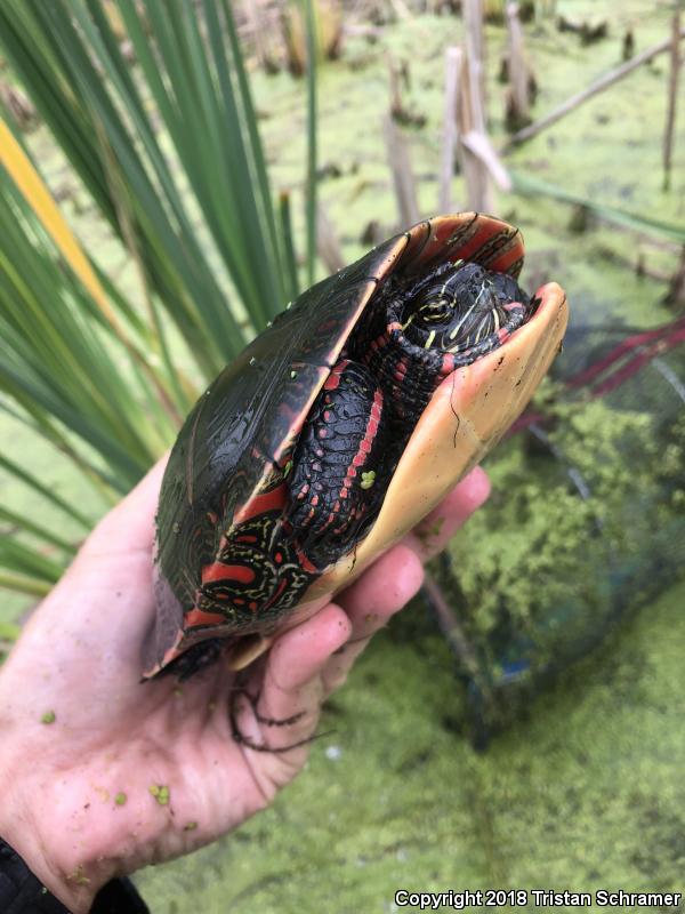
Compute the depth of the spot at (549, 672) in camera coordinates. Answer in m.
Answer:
I'd say 0.295 meters.
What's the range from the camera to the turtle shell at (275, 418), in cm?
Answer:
Depth: 20.1 centimeters.
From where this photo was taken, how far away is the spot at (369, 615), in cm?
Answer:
Around 24.2 centimeters.
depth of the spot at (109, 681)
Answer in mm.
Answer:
About 255 millimeters from the camera.
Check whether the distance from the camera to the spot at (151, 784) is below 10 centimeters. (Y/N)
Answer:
N
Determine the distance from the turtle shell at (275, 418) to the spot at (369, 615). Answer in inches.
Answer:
Roughly 2.8 inches in a straight line.
